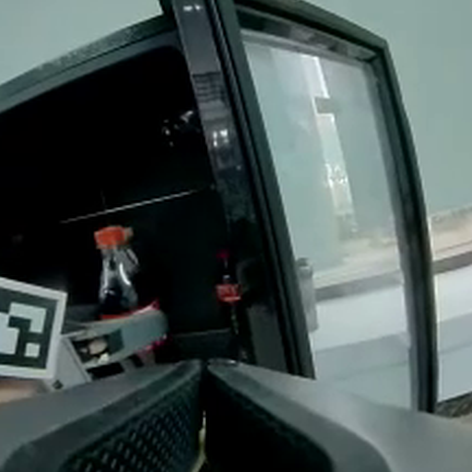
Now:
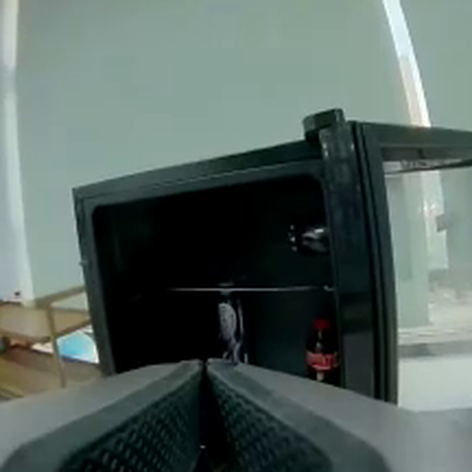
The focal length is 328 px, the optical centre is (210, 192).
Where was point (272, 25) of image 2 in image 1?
out of view
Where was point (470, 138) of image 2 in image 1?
[343, 25]
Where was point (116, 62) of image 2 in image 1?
[6, 36]
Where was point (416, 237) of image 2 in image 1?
[293, 113]
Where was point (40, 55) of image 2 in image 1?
out of view
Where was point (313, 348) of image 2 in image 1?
[221, 280]
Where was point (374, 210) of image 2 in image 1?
[226, 46]
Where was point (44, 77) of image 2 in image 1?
out of view
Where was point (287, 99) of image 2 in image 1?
hidden
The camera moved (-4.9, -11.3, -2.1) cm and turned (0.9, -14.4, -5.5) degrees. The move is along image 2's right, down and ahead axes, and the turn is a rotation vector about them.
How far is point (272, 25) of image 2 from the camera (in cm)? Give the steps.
Match in image 1: out of view, so can't triangulate
Depth ≈ 104.5 cm
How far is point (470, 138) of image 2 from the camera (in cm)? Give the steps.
Match in image 1: (343, 25)
Lens distortion: too large to triangulate
Depth ≈ 32.9 cm
